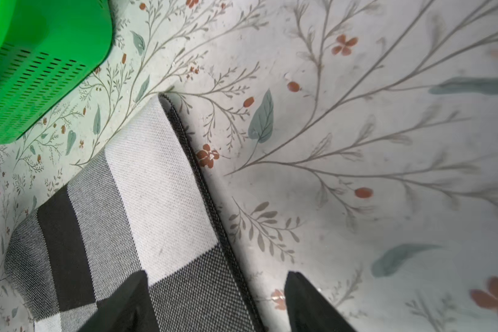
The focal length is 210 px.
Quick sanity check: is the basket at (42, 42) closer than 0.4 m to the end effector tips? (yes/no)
yes

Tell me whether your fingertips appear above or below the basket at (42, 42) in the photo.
below

